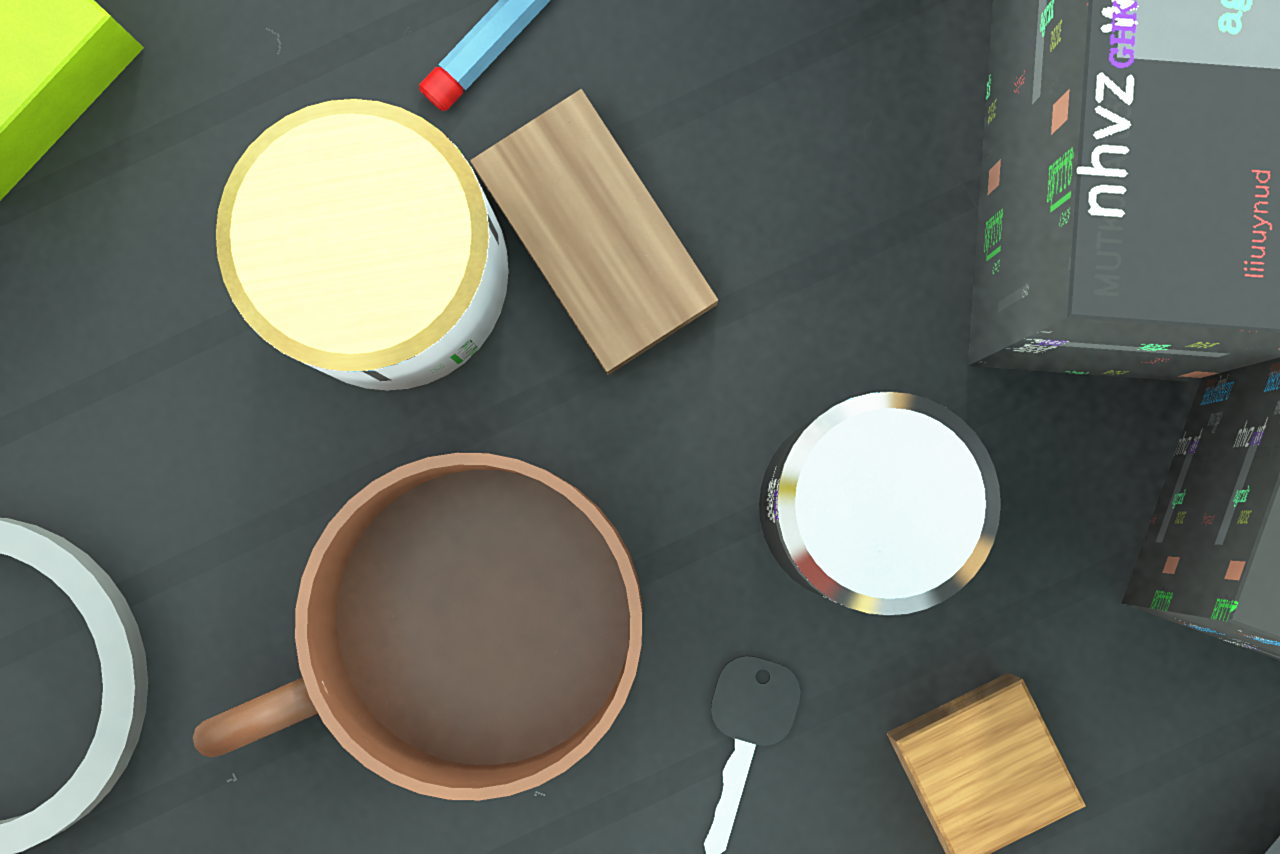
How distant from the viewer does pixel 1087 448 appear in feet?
3.006

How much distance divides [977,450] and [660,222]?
0.149 metres

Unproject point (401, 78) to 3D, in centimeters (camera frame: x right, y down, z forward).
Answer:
(-6.6, -9.7, 91.9)

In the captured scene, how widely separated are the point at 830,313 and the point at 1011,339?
0.117 metres

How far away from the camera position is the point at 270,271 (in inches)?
31.33

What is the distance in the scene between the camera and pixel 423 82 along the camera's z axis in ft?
2.990

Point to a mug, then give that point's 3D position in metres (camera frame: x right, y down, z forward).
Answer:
(458,630), at (-0.050, 0.056, 0.911)

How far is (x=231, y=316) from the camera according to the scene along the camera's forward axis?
91.8cm

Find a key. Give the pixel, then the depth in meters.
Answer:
(749, 727), 0.911 meters

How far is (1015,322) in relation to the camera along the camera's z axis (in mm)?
801

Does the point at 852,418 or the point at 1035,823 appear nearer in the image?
the point at 852,418

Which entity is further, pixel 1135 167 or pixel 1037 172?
pixel 1037 172

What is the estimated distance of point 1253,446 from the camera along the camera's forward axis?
79.5 centimetres

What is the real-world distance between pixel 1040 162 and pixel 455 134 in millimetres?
207

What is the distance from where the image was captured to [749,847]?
91.3 centimetres

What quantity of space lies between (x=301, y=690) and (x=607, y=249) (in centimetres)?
14.9

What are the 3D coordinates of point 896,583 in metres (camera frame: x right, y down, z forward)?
(0.061, 0.037, 0.781)

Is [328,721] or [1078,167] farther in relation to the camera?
[328,721]

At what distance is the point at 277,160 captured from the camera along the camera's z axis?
2.613 feet
